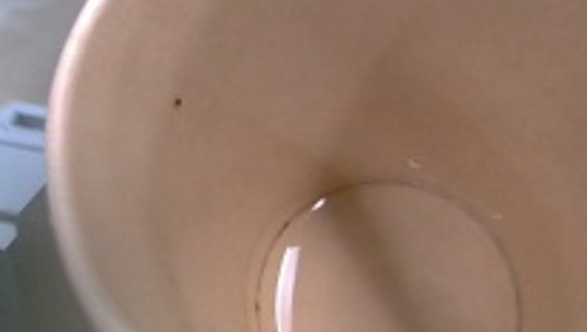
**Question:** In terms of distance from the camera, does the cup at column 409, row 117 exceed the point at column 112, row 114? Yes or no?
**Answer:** yes

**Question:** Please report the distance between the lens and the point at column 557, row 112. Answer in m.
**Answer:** 0.110

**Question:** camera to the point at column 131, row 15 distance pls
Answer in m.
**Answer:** 0.083

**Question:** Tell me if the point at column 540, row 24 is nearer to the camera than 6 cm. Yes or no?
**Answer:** no

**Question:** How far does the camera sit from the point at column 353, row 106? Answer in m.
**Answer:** 0.148

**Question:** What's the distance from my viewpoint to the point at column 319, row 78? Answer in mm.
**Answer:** 135

